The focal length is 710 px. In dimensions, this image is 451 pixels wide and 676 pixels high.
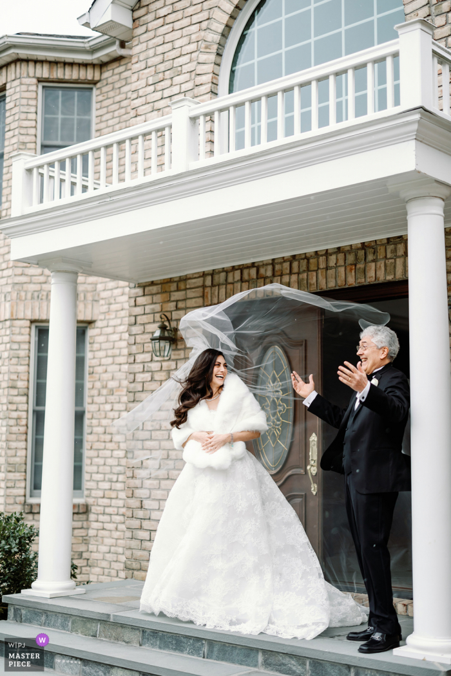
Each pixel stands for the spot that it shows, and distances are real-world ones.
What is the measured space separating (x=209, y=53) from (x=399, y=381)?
417cm

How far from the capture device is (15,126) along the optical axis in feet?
30.7

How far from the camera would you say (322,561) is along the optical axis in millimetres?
6117

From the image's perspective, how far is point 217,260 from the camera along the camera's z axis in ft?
21.8

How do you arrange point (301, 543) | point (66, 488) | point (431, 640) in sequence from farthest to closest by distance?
point (66, 488), point (301, 543), point (431, 640)

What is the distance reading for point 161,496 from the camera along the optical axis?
711 cm

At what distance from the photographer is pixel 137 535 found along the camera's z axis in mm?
7203

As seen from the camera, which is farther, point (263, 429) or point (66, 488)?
point (66, 488)

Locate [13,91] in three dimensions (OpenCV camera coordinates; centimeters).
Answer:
(-281, -327, 945)

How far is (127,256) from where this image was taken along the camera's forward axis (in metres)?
6.47

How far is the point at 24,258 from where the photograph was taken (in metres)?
6.50

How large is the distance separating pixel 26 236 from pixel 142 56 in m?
2.60

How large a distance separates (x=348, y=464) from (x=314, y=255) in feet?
7.48

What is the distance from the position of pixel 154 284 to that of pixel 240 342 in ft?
7.42

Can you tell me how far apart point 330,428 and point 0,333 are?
488 centimetres

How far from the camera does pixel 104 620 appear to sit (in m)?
5.39

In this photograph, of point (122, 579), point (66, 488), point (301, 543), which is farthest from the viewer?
point (122, 579)

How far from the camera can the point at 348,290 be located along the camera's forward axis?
6.09 m

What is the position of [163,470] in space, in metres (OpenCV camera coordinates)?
(-0.53, 1.12, 6.06)

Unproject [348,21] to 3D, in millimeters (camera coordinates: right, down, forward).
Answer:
(1055, -2723, 6137)

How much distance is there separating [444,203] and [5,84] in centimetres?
710

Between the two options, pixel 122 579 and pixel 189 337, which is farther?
pixel 122 579

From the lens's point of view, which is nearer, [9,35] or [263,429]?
[263,429]
